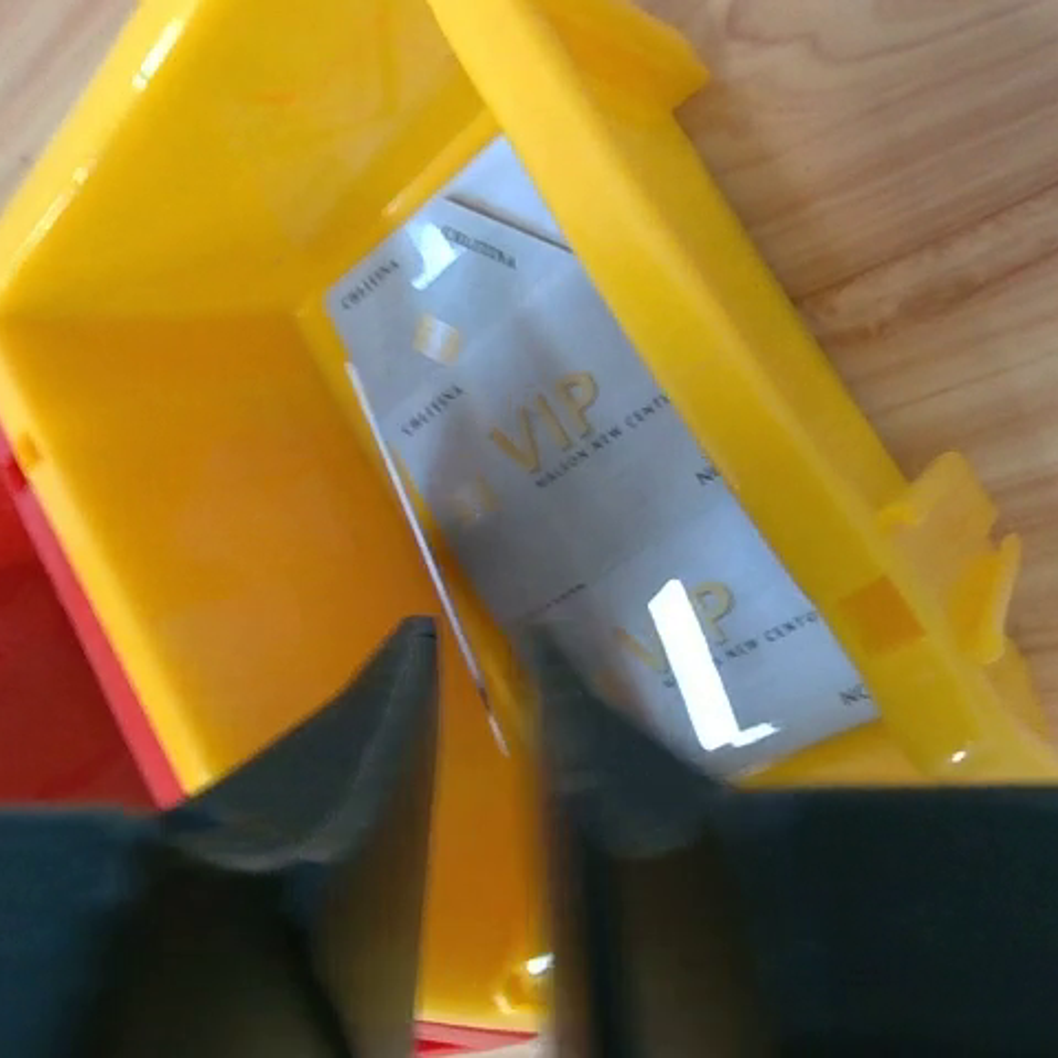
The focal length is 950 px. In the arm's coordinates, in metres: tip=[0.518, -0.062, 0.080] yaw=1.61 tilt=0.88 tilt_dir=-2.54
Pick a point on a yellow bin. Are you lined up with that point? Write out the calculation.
Yellow bin: pixel (276, 120)
Where the gripper would land if lowered vertically: (600, 574)
Gap right in the picture ~ -0.038 m
Gap up in the picture ~ 0.085 m
Picture right, in the arm's axes = (cos(yaw), sin(yaw)) = (cos(1.61), sin(1.61)) = (-0.039, 0.999)
Picture up, in the arm's axes = (-sin(yaw), cos(yaw)) = (-0.999, -0.039)
Move = gap right * picture right + gap up * picture up = -0.038 * (-0.039, 0.999) + 0.085 * (-0.999, -0.039) = (-0.083, -0.041) m
Goal = tip + move = (0.518, -0.062) + (-0.083, -0.041) = (0.435, -0.103) m
Length of the move = sqrt((-0.083)**2 + (-0.041)**2) = 0.093 m
Lined up (within 0.02 m)? 0.093 >= 0.02, so no
